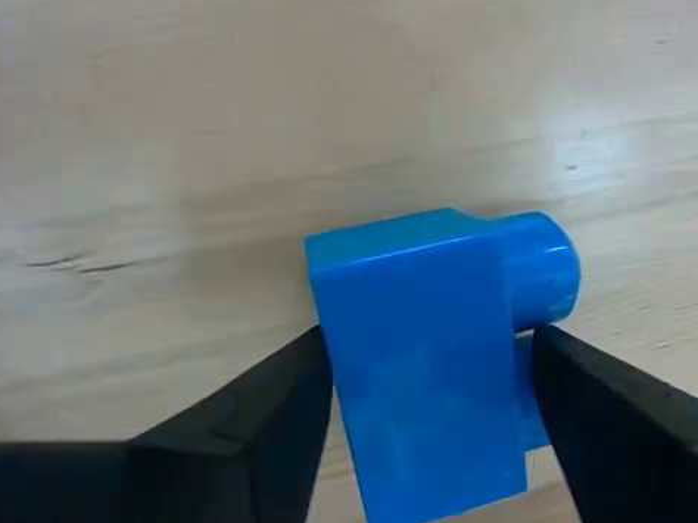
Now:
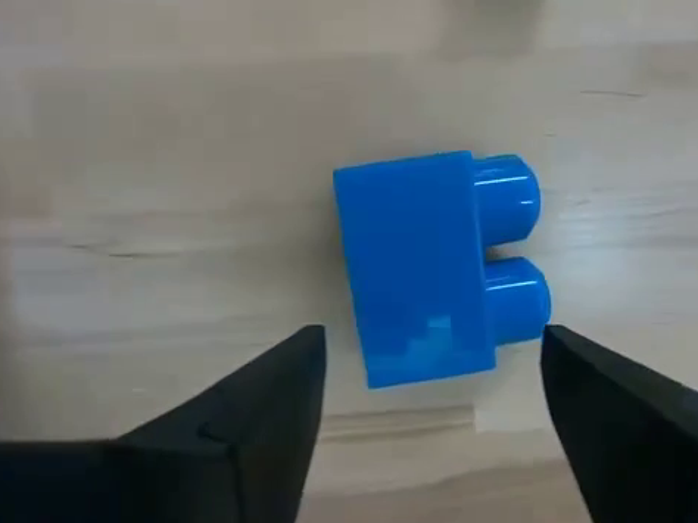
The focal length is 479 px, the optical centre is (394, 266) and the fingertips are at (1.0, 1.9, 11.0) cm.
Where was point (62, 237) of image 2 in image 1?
[17, 251]
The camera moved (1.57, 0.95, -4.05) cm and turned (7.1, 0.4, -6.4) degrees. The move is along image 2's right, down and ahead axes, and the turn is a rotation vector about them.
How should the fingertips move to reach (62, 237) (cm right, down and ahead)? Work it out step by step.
Same point in image 1: (17, 251)
Lens distortion: small
Without the rotation = (17, 251) rotated by (-7.1, -0.4, 6.4) degrees = (13, 268)
Disparity in x = 13 - 62 = -49 px
Pixels from centre = 13 - 394 = -381 px
Depth = (focal length * move right - pixels from centre * move ahead) / disparity = (479 * 1.57 - (-381) * (-4.05)) / (-49) = (752.03 - 1543.05) / (-49) = -791.02 / (-49) = 16.1 cm
Right of the camera = (x - centre x) * depth / focal length = (62 - 394) * 16.1 / 479 = -11.2 cm
Down from the camera = (y - centre y) * depth / focal length = (237 - 266) * 16.1 / 479 = -1.0 cm
Offset = (right, down, depth) - fingertips = (-11.2, -1.0, 16.1) - (1.0, 1.9, 11.0) = (-12.2, -2.9, 5.1) cm
Between the fingers? no
